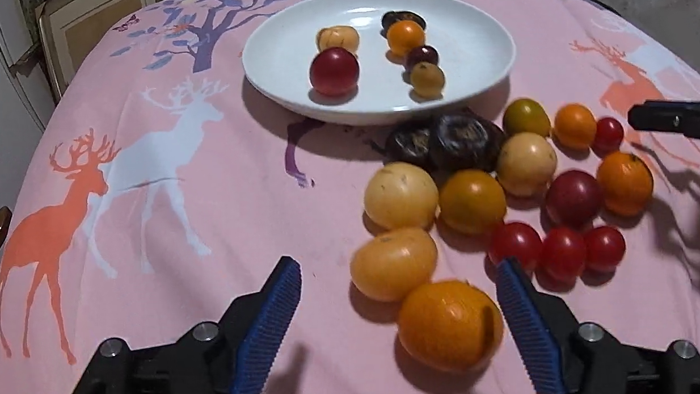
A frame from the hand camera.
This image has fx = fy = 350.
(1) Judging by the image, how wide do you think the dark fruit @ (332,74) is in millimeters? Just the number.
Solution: 40
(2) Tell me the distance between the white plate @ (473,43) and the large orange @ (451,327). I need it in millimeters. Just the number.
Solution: 299
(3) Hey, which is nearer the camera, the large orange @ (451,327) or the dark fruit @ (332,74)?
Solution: large orange
